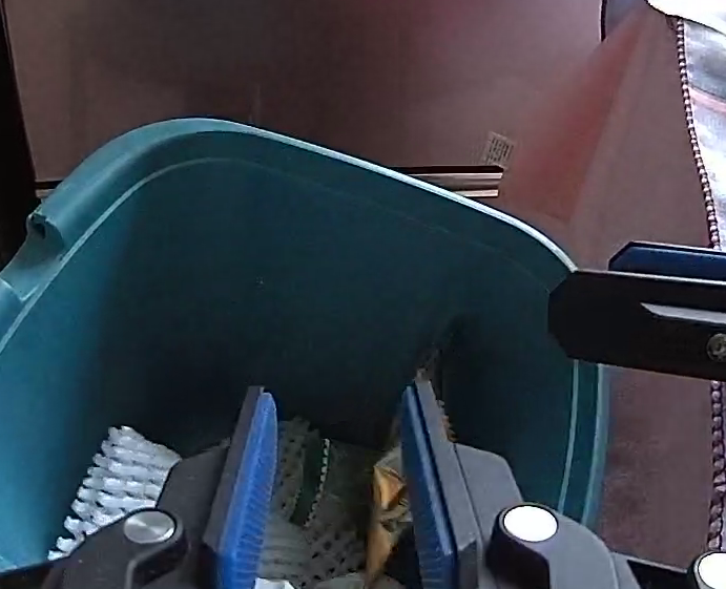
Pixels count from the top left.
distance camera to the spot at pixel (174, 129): 23.2 centimeters
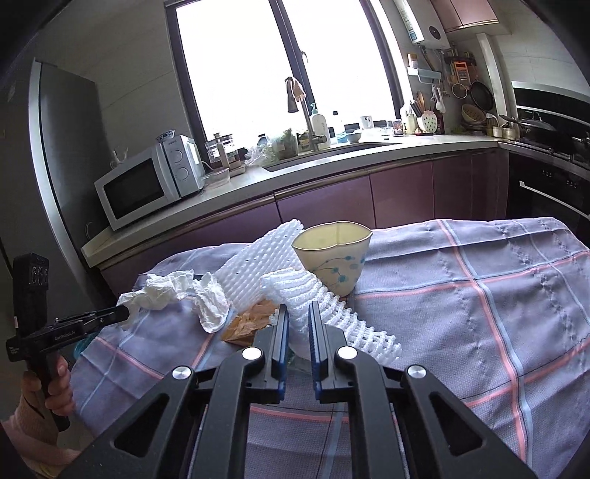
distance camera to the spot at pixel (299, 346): 12.4 centimeters
